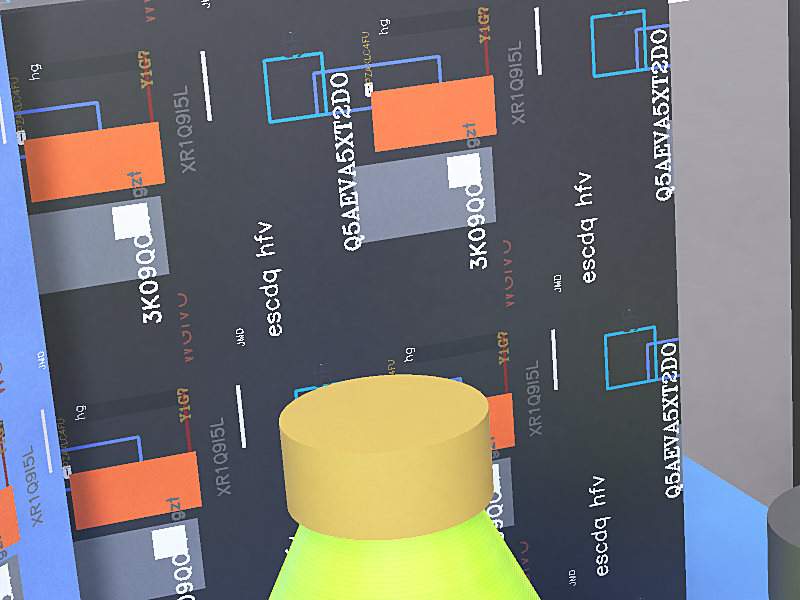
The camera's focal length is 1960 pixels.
- quick q: the spot at pixel (117, 180) under 70 centimeters from the cam?
(1) Yes
(2) No
- 1
- How far do you reckon the spot at pixel (679, 260) is from the spot at pixel (257, 84)?
(1) 156.2 centimeters
(2) 278.1 centimeters
- 2
- Depth of the spot at pixel (257, 84) from the viewer?
(1) 28.4 centimeters
(2) 18.1 centimeters
(3) 44.4 centimeters
(4) 69.6 centimeters
- 3
- Which has the larger distance to the camera, the spot at pixel (749, 422) or the spot at pixel (645, 31)?
(1) the spot at pixel (645, 31)
(2) the spot at pixel (749, 422)
- 2
- Please tell me the depth of the spot at pixel (679, 260) as seen from the camera.
(1) 522.3 centimeters
(2) 318.2 centimeters
(3) 857.3 centimeters
(4) 1407.1 centimeters
- 2
- How far does the spot at pixel (22, 168) lie from the point of view of this shot?
(1) 43.4 centimeters
(2) 165.2 centimeters
(3) 84.6 centimeters
- 1
